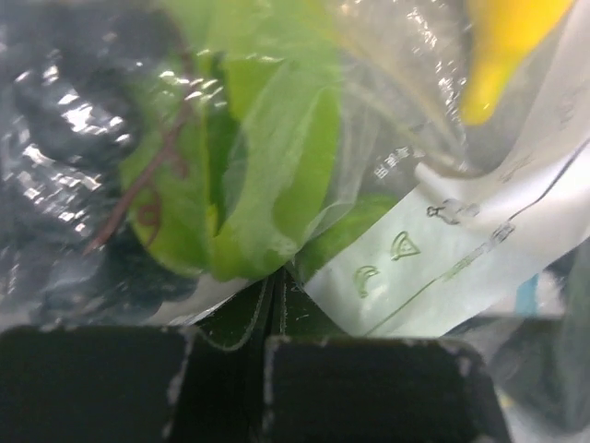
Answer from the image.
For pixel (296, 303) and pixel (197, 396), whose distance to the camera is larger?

pixel (296, 303)

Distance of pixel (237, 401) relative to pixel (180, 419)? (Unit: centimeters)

2.4

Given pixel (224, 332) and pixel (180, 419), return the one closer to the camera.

pixel (180, 419)

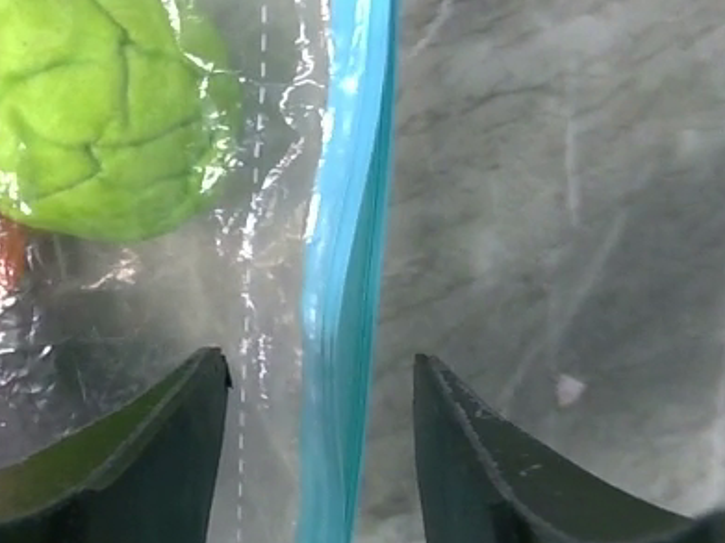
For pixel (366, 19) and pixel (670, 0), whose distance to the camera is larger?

pixel (670, 0)

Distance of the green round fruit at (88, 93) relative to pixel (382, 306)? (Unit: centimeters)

10.8

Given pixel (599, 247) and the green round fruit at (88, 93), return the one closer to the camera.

green round fruit at (88, 93)

